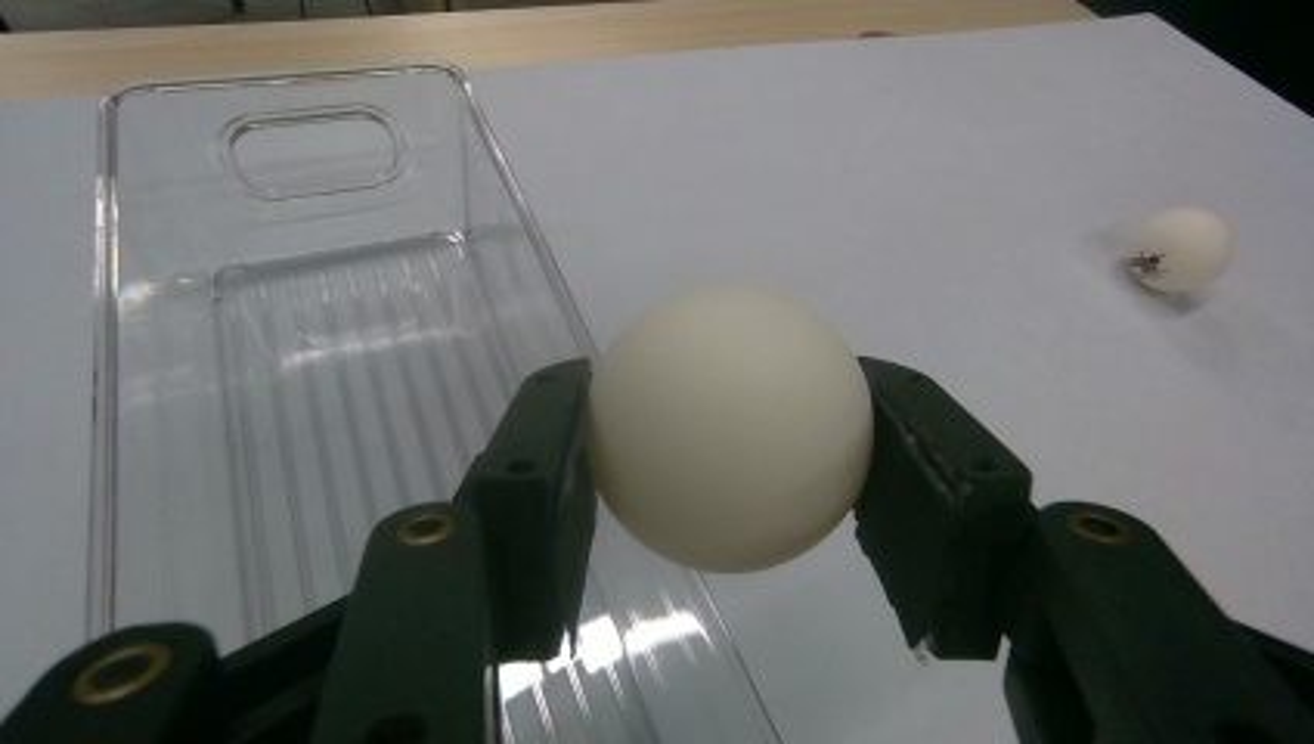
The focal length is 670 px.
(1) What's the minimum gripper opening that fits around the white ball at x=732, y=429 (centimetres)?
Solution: 3.2
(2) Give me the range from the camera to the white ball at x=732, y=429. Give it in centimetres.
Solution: 6.9
